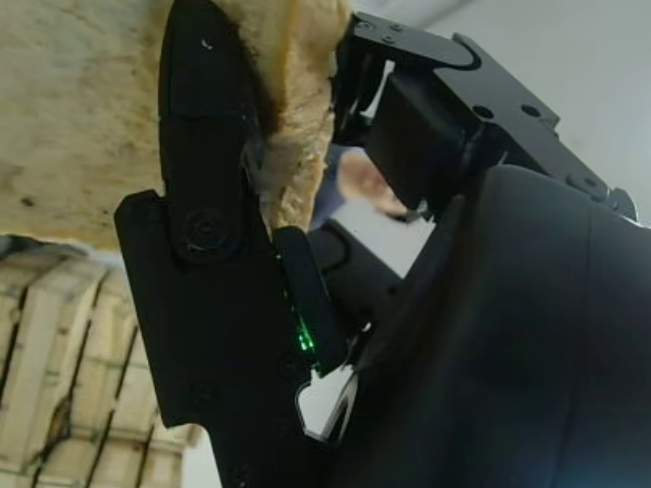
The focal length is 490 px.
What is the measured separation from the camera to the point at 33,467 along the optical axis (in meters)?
2.82

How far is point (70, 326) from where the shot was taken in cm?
273.7

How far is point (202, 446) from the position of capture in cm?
346.4

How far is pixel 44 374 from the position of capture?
271.7 cm

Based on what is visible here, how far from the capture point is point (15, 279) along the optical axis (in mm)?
2696

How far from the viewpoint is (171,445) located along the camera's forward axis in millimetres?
3428

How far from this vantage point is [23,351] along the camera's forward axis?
8.747 ft

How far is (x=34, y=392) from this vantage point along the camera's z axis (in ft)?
8.93

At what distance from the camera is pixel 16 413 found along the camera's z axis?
271.1 cm
